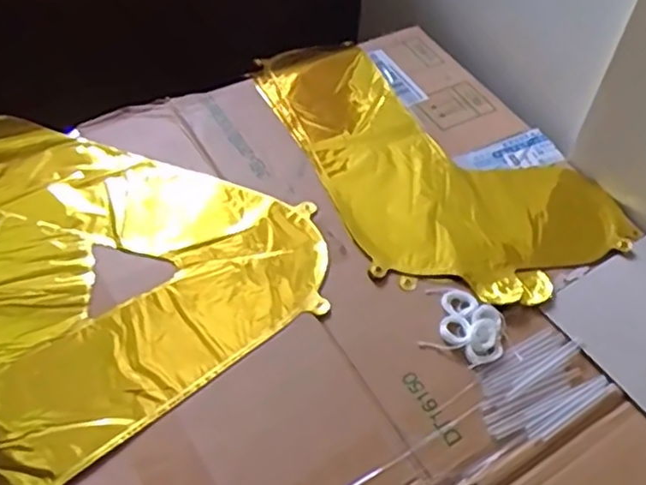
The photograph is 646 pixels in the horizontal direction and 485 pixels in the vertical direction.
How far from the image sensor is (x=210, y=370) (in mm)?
535

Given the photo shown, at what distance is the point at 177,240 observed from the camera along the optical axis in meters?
0.66

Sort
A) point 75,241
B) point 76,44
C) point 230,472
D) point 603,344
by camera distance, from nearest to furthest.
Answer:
1. point 230,472
2. point 603,344
3. point 75,241
4. point 76,44

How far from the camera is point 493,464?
495 millimetres

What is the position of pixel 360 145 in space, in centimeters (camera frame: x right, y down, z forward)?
(3.9, -10.1, 70.6)

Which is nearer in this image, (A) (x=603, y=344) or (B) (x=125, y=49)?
(A) (x=603, y=344)

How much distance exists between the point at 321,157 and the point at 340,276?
15.6 cm

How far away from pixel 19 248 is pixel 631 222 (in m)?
0.57

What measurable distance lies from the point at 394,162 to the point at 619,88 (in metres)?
0.22

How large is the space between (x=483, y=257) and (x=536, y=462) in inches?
7.32

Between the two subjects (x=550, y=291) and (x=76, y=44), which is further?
(x=76, y=44)

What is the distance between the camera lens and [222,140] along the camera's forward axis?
0.69m

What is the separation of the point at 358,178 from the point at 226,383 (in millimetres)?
249

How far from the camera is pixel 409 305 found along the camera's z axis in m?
0.58

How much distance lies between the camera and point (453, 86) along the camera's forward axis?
776 mm

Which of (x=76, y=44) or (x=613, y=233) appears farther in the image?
(x=76, y=44)

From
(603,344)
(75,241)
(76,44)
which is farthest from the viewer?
(76,44)

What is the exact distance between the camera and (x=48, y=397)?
1.698ft

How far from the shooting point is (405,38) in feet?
2.67

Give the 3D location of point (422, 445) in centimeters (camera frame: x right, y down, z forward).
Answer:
(7.4, 15.0, 50.2)

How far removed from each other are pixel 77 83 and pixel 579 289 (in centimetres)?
87.9

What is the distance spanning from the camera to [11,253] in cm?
60.7

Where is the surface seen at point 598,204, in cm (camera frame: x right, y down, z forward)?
(27.2, -3.8, 66.2)
